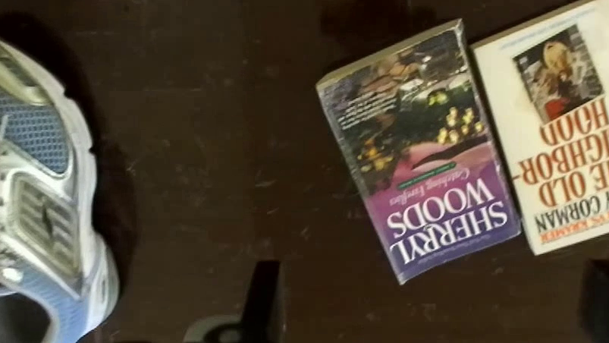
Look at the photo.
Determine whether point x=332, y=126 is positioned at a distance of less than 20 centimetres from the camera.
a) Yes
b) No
b
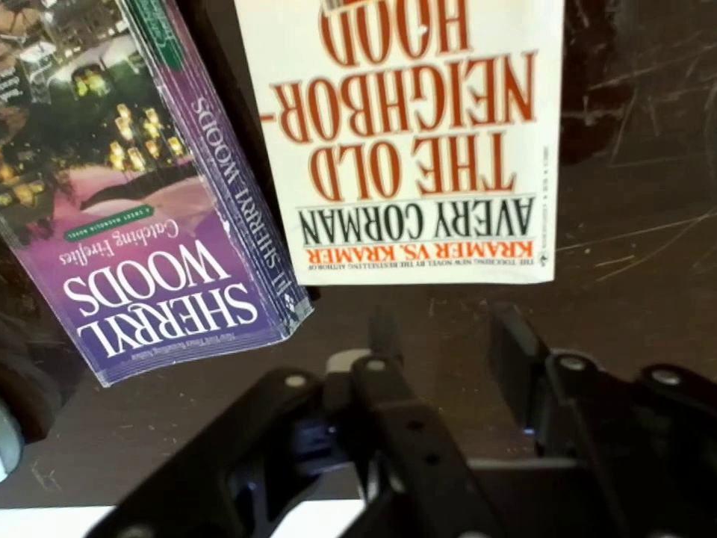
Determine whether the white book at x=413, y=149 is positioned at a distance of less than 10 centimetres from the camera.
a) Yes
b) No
b
